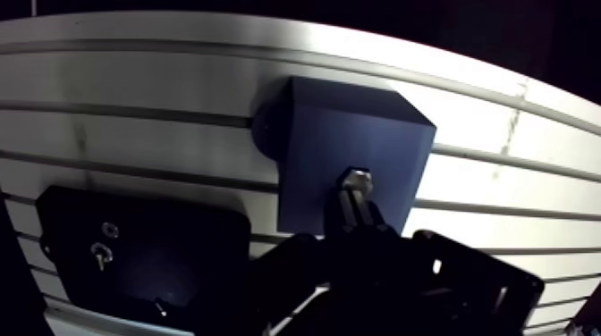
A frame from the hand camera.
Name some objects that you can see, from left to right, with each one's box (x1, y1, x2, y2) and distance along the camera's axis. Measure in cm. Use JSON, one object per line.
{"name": "silver key", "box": [90, 242, 114, 272], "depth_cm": 28.6}
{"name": "blue box", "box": [277, 78, 436, 234], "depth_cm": 16.4}

